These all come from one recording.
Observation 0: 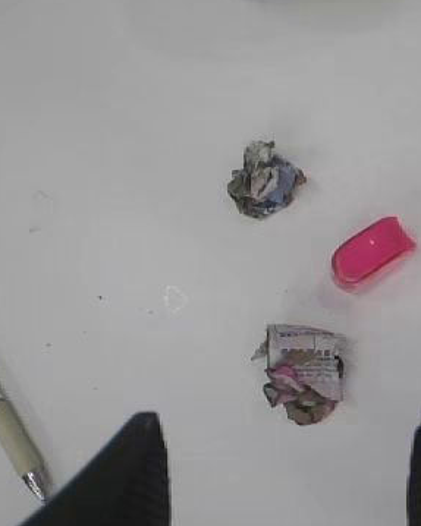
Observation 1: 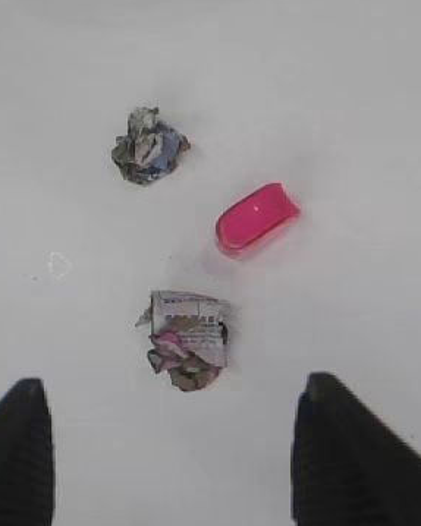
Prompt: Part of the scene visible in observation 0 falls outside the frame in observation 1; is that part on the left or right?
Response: left

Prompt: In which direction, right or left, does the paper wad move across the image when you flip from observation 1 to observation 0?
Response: right

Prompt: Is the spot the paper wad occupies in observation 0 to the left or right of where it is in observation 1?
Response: right

